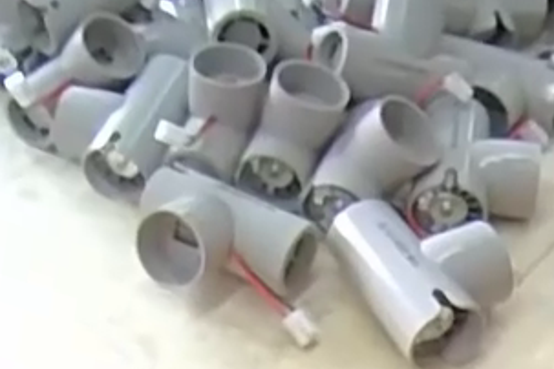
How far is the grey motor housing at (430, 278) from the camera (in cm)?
42.1
